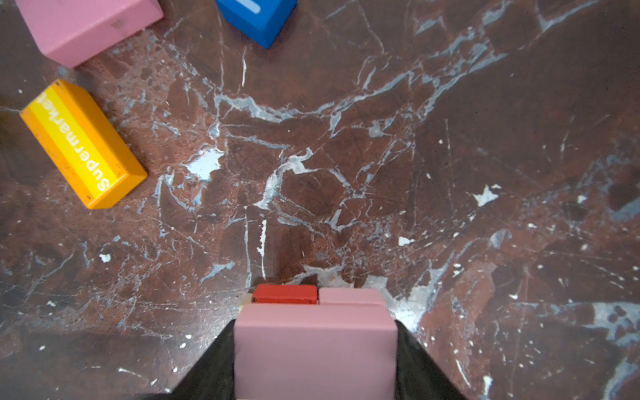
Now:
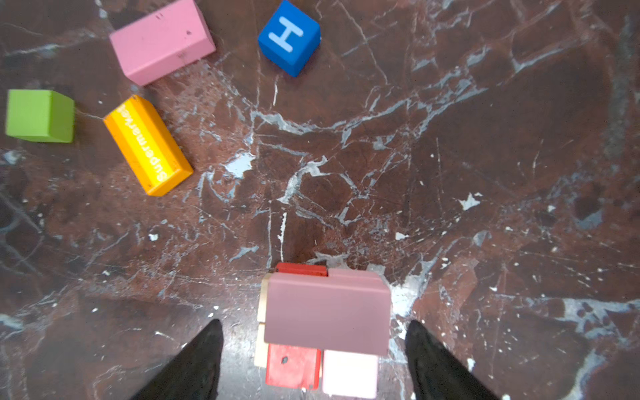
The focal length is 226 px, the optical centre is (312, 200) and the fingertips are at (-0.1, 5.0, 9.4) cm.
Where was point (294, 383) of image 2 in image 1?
out of view
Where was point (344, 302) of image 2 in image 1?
[338, 343]
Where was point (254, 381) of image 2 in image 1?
out of view
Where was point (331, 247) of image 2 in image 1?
[322, 259]
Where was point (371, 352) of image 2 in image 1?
out of view
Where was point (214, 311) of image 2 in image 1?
[186, 340]
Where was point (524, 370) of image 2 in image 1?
[547, 385]
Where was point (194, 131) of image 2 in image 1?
[145, 123]
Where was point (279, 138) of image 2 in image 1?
[252, 128]
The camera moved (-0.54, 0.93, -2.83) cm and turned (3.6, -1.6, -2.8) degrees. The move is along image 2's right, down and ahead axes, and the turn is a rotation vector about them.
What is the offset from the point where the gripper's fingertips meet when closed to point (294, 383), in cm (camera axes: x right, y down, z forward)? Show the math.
Same point in image 1: out of view, so can't triangulate
Depth by eye ≈ 12.3 cm
Right of the camera ≈ -1.0 cm
Down from the camera ≈ 9.3 cm
From the fingertips = (right, down, depth) - fingertips = (-1.0, 9.3, 12.3) - (-0.1, 5.0, 9.4) = (-0.9, 4.3, 2.9) cm
Would closing now pinch that exact spot? no
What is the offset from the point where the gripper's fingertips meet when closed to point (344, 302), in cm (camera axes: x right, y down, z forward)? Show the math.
Same point in image 1: (338, 343)
Lens distortion: small
Without the rotation = (338, 343) rotated by (-3.6, 1.6, 2.8) degrees = (338, 366)
Parallax in y = 366 - 302 = 64 px
Pixels from centre = 366 - 200 = 166 px
Depth = (focal length × move down - pixels from centre × move ahead) / parallax = (226 × 0.93 - 166 × (-2.83)) / 64 = (210.18 - (-469.78)) / 64 = 679.96 / 64 = 10.6 cm
Right of the camera ≈ 1.5 cm
Down from the camera ≈ 4.4 cm
From the fingertips = (right, down, depth) - fingertips = (1.5, 4.4, 10.6) - (-0.1, 5.0, 9.4) = (1.6, -0.6, 1.2) cm
Would closing now pinch that exact spot? maybe
